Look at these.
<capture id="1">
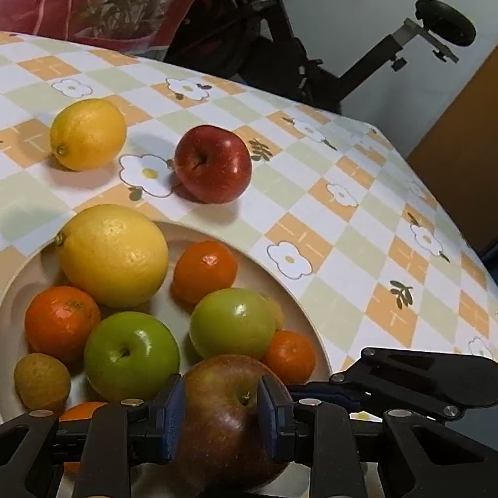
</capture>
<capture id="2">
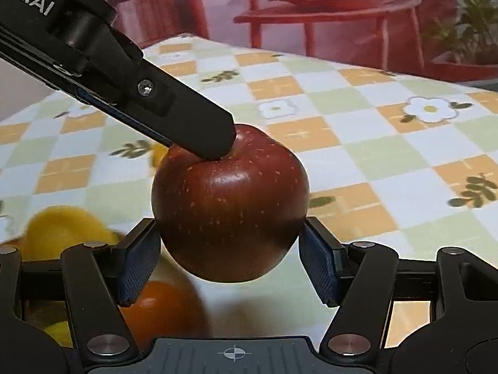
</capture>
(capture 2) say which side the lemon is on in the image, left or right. Left.
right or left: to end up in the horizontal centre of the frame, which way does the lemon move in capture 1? Right.
